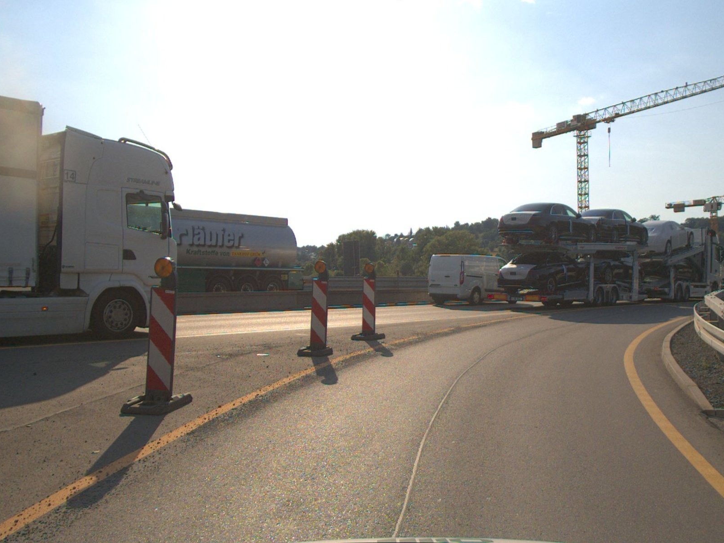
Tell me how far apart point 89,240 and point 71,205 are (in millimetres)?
679

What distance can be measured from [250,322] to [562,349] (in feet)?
27.8

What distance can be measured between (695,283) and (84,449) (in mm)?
36484

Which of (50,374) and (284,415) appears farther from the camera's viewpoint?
(50,374)

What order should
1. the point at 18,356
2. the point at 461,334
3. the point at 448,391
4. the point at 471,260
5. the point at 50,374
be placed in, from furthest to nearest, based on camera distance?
the point at 471,260
the point at 461,334
the point at 18,356
the point at 50,374
the point at 448,391

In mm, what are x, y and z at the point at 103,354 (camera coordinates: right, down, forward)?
(-4151, 1268, 11972)

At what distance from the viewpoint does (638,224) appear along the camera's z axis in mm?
36000

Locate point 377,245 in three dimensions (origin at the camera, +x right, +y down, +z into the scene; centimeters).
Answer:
(32, -51, 1499)

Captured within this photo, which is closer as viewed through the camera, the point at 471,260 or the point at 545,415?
the point at 545,415

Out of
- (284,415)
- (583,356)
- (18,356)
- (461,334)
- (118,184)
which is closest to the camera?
(284,415)

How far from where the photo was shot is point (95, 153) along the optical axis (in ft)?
45.6

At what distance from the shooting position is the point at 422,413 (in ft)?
24.6

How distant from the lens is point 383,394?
28.2 ft

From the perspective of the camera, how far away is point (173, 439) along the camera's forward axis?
6408 millimetres

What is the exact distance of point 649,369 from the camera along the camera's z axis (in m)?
10.9

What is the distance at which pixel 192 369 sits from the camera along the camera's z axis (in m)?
10.4

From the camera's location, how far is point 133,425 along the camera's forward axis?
22.7ft

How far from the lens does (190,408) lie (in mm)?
7699

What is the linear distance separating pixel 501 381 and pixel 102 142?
29.2 ft

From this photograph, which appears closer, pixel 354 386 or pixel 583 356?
pixel 354 386

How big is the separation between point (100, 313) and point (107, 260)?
96 cm

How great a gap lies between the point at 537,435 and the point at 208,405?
11.3 feet

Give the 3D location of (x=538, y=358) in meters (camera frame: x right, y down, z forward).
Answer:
(2.95, 1.38, 12.05)
